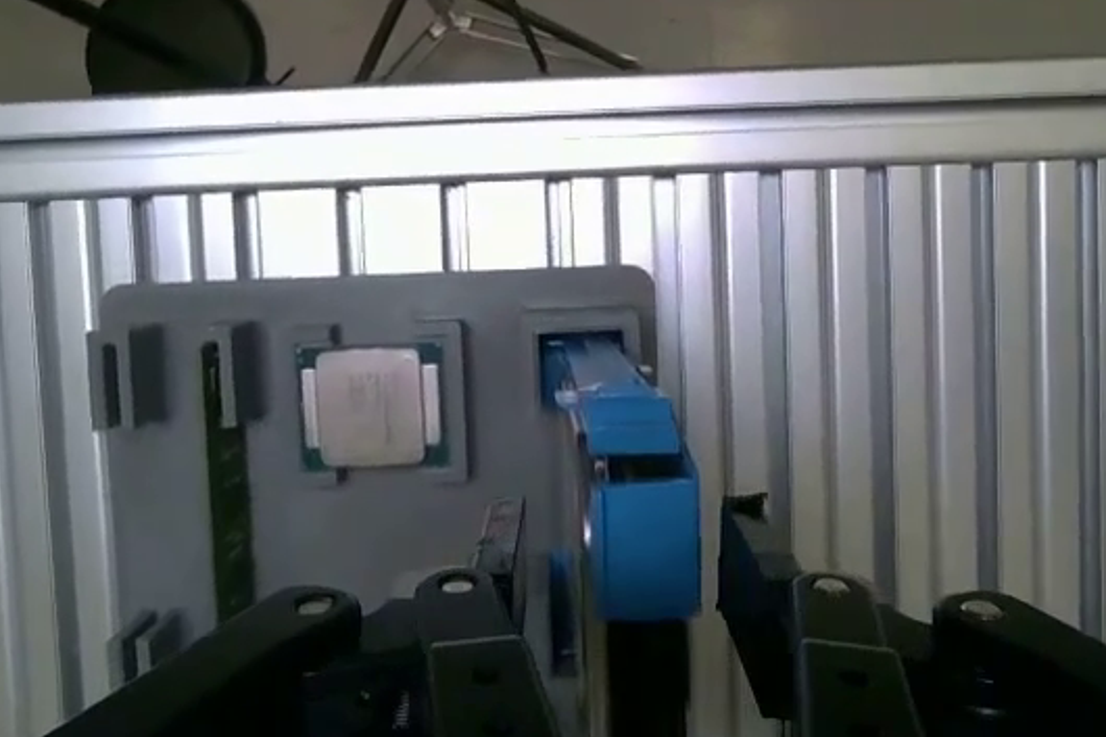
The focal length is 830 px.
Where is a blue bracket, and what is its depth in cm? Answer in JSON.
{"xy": [645, 552], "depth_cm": 15.5}
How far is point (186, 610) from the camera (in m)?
0.31
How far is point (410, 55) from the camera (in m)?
1.03
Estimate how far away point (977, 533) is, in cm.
31.2
